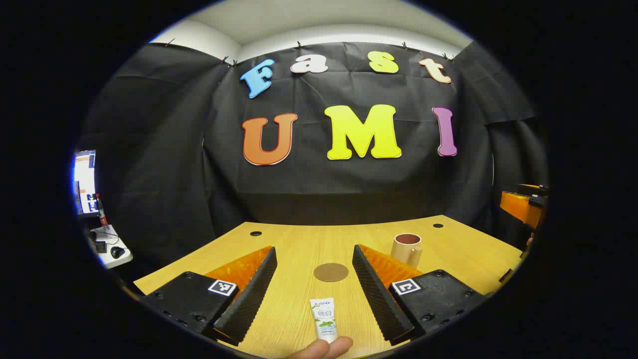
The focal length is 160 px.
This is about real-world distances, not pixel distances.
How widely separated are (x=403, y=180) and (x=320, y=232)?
44.4 cm

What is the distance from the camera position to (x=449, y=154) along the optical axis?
57.0 centimetres

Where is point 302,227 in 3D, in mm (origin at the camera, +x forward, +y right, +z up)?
(670, -59, -225)

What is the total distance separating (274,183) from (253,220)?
0.250m

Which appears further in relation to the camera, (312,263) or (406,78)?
(406,78)

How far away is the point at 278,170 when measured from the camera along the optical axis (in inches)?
27.21

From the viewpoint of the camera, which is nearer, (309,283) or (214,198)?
(309,283)

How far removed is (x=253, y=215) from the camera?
71.7 centimetres

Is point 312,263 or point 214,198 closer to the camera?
point 312,263

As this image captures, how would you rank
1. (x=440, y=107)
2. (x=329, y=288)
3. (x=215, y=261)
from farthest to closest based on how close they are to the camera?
1. (x=440, y=107)
2. (x=215, y=261)
3. (x=329, y=288)

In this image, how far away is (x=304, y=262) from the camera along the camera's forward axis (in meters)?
0.392

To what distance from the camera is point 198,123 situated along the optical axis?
23.38 inches

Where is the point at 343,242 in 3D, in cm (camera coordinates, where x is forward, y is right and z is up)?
(51.5, 9.4, -23.9)

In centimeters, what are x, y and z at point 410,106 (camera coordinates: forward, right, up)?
(60.5, 46.7, 42.0)

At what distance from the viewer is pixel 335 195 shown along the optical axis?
2.223 feet

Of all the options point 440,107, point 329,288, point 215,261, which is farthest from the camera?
point 440,107

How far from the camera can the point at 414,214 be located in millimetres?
656

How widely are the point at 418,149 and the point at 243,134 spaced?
2.774ft

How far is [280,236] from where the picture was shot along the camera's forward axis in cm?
56.8

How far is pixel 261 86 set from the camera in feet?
2.282

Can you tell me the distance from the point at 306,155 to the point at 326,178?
140 mm

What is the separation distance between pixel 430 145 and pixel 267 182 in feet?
2.601

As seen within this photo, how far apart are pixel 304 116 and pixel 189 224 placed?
0.789 meters
